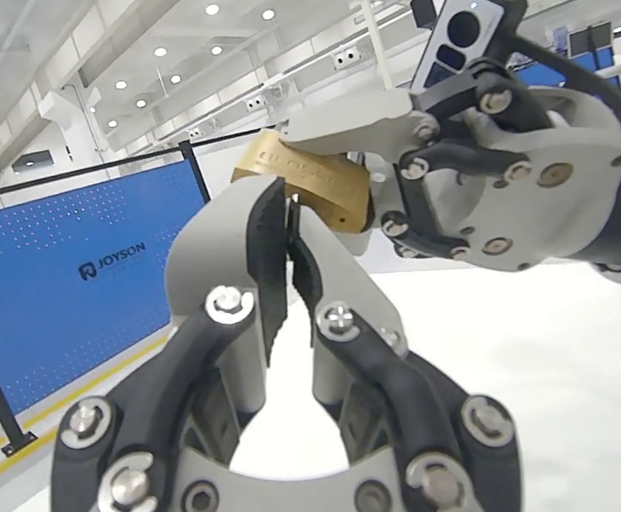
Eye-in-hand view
Is the lock at x=304, y=179 less than 0.09 meters out from the lens?
no
How far is the surface at x=43, y=429 from where the picture was taken (m)? Leave out the unit.
1.89
Farther one, the surface at x=68, y=232 or the surface at x=178, y=105?
surface at x=178, y=105
Let me know the depth of the surface at x=242, y=48. Answer in m. Leave out the unit.
8.05
depth from camera for the surface at x=589, y=116
Answer in m. Leave out the unit.
0.15
At what distance from the camera does the surface at x=430, y=291 appear (m)? Leave out the unit.
0.62
I'd like the distance from the camera to the surface at x=487, y=239. Answer in m. Leave out the unit.
0.17
Estimate how far the lock at x=304, y=179 lies from the surface at x=68, y=232 in the physical scene. Answer in m. Leave out the unit.
2.30
